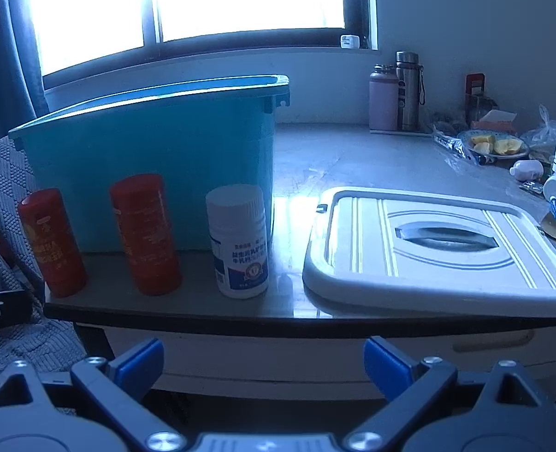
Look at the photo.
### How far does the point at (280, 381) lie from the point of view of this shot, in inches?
About 14.2 inches.

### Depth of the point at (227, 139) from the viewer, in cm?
About 31.0 centimetres.

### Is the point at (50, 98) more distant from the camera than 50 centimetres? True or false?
True.

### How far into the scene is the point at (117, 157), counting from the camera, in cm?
About 31.5 centimetres.

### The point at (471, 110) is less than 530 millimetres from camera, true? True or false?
False.

